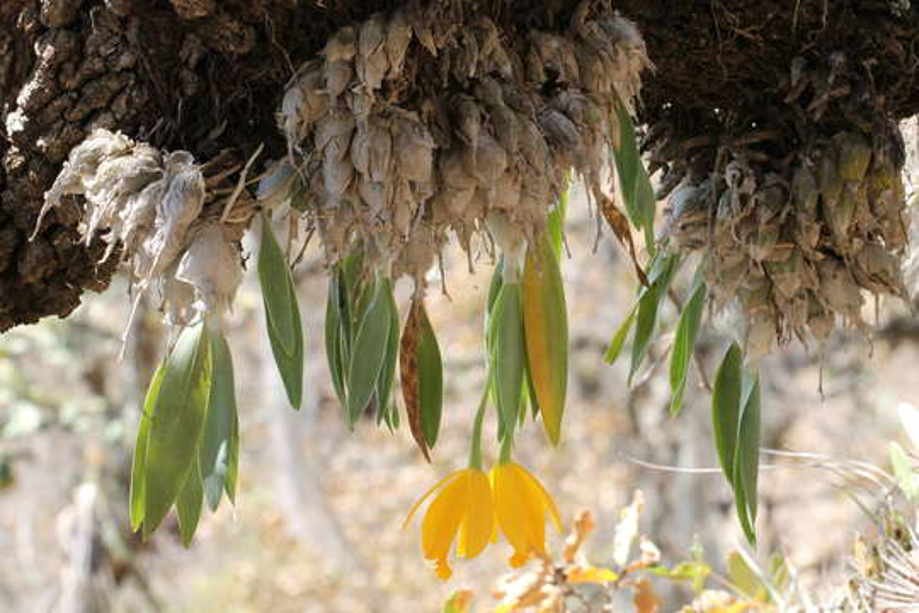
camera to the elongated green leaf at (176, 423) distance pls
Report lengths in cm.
Approximately 107.7cm
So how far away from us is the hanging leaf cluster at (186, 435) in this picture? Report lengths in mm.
Approximately 1075mm
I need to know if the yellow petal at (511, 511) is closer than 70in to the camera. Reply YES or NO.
YES
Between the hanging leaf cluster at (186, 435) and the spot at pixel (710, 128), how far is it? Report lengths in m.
Approximately 0.404m
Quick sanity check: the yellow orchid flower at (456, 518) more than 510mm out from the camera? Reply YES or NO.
YES
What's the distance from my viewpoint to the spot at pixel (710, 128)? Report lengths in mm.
Approximately 1242mm
